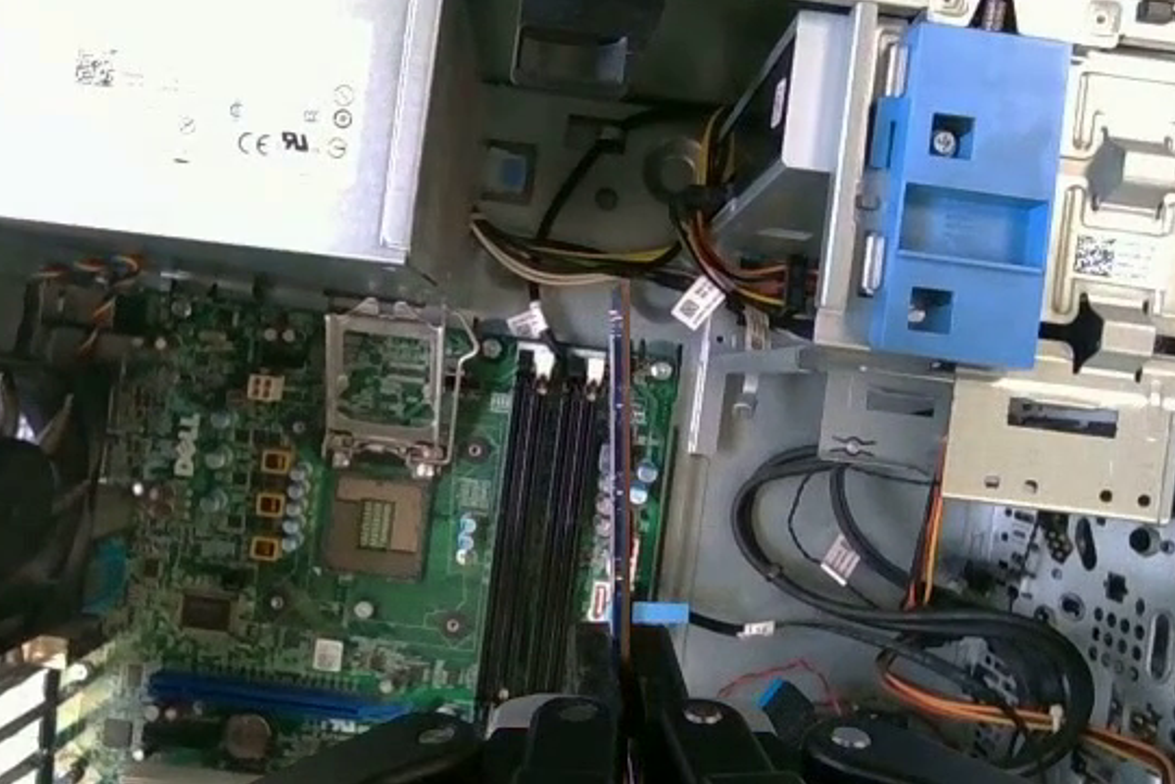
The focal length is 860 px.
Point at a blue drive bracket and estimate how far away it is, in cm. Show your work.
Position in the image: (967, 142)
Edges: (939, 358), (981, 30)
Size in the image = √((981 - 939)² + (358 - 30)²) = 331 px
Physical size ≈ 8.1 cm
Distance from the camera = focal length · physical size / size in the image = 860 · 8.1 / 331 = 21.0 cm
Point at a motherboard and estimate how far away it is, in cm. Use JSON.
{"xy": [296, 593], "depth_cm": 36.2}
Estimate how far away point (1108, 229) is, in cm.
21.8
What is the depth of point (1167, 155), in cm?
21.4
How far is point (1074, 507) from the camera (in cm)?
21.9
